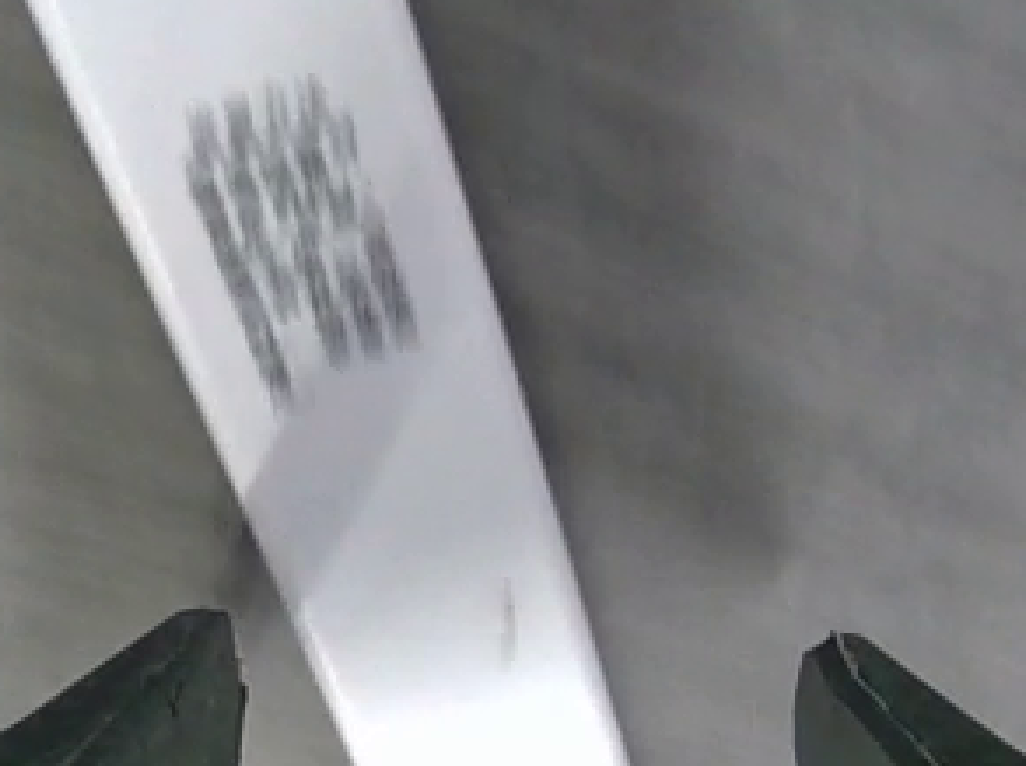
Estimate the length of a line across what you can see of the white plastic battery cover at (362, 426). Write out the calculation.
Actual span ≈ 2.9 cm
Endpoints: (224, 468), (516, 381)
Span in the image = √((516 - 224)² + (468 - 381)²) = 305 px
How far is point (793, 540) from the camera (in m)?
0.161
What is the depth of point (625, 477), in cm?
15.4
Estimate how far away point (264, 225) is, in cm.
13.2
